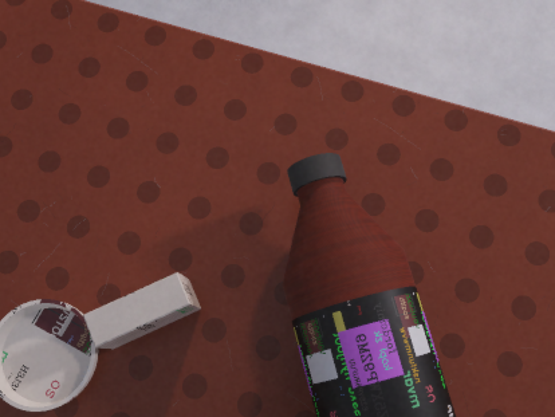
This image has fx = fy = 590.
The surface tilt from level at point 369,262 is 18°.
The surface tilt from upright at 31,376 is 90°.
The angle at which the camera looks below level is 75°.
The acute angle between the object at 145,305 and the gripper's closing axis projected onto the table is 24°.
